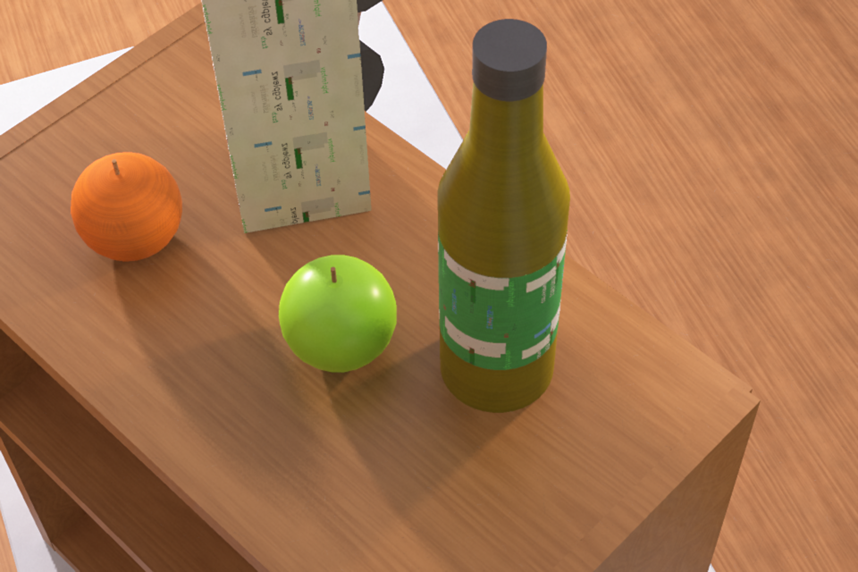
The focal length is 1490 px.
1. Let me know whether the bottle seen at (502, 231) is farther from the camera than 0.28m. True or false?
true
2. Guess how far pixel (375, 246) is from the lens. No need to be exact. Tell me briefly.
Depth: 0.83m.
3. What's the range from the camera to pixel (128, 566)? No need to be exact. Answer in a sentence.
The camera is 1.14m from pixel (128, 566).
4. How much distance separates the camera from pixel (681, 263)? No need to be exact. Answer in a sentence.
I'd estimate 2.26m.
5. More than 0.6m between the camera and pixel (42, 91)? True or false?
true
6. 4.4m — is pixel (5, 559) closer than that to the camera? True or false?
true
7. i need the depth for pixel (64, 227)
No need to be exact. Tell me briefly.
Maybe 0.84m.
